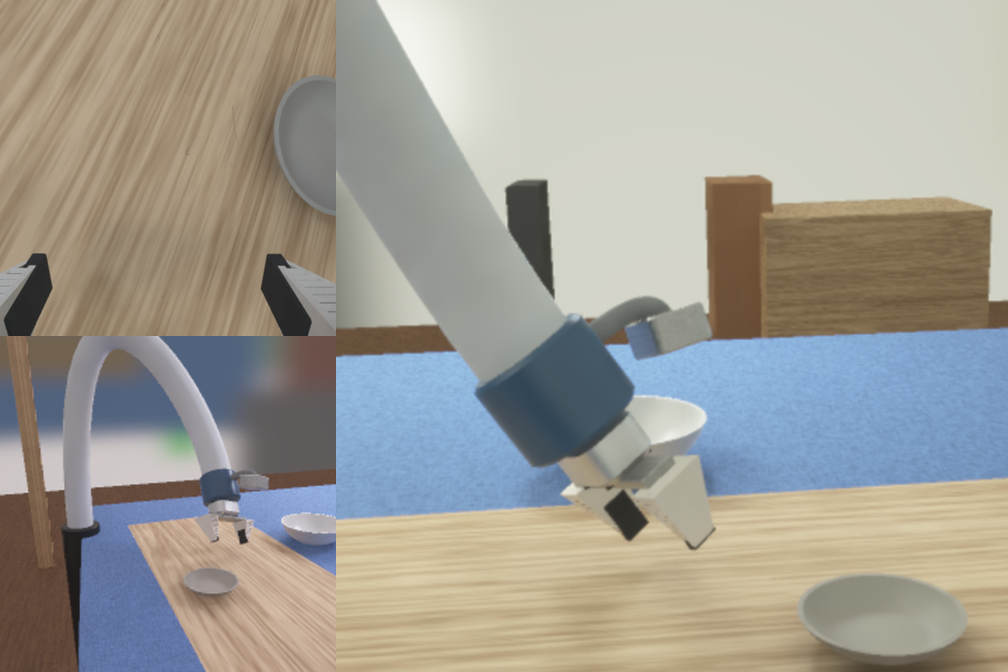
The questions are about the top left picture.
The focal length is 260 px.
Prompt: What is the current distance between the fingertips and the bowl (mm)? A rough figure will do. Reply in plain English.
Response: The bowl is 147mm away.

